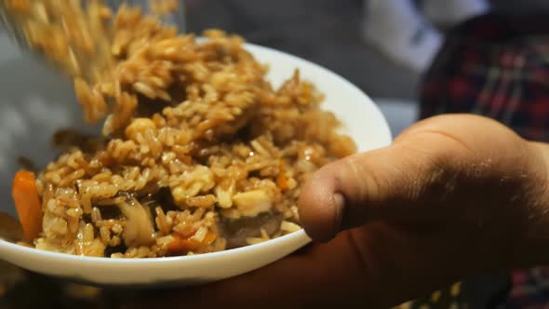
Camera distance of the orange carrot slice @ <27, 203>? A rough figure will do. Use a full sentence. The camera sees the orange carrot slice @ <27, 203> at a depth of 32 centimetres.
